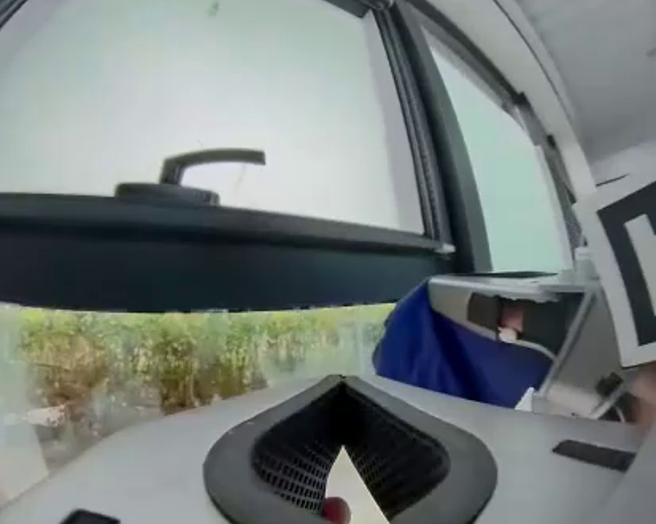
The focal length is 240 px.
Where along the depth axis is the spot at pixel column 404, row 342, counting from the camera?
About 19.8 cm
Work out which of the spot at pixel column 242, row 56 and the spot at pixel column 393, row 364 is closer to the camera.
The spot at pixel column 393, row 364
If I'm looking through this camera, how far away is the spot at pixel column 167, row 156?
About 23.9 cm
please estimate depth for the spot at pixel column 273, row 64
About 32.5 cm
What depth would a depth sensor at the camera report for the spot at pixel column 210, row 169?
About 26.3 cm
